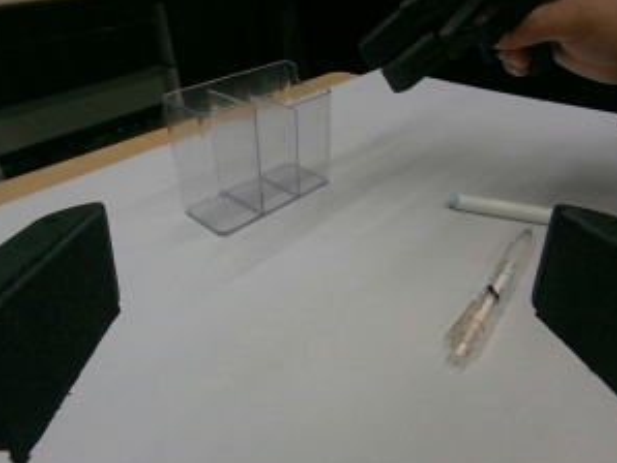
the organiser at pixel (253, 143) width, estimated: 5.3 inches
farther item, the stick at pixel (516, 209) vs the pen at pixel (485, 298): The stick
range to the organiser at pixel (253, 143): 13.6 inches
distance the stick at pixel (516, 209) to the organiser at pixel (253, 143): 8.4 inches
